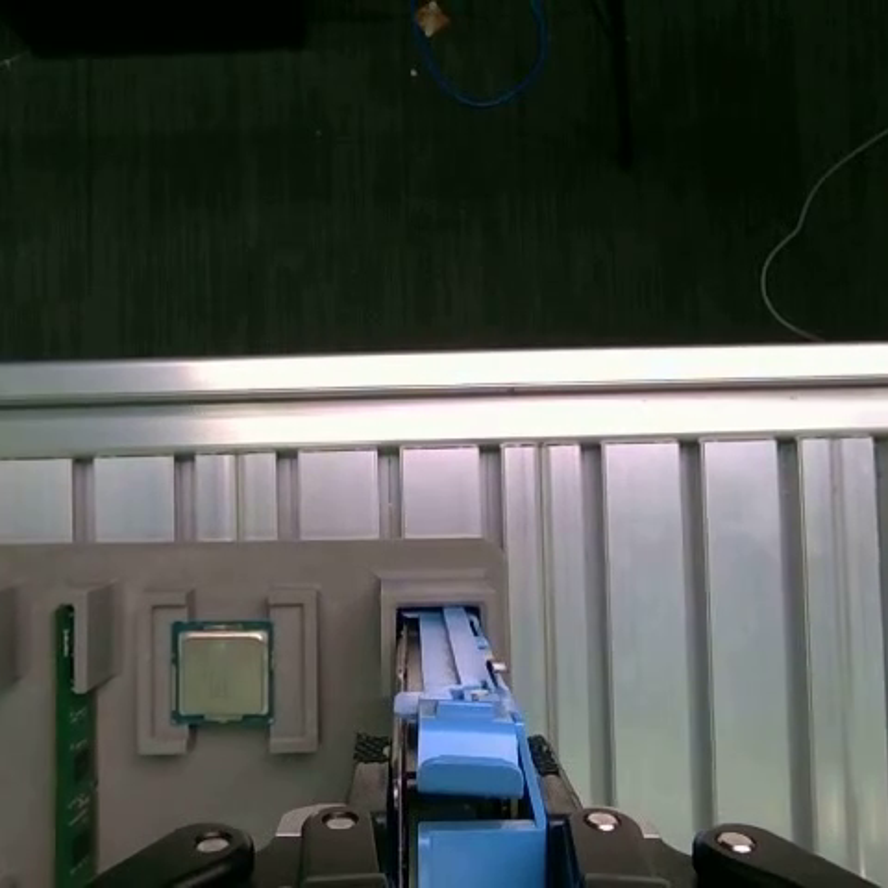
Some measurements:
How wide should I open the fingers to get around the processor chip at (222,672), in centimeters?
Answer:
Best guess: 3.6 cm.
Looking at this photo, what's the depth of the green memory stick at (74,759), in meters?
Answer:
Estimated at 0.256 m.
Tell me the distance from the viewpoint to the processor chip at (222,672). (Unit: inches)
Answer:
Maybe 10.3 in.
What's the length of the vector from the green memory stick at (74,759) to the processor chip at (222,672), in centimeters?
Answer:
6.0 cm
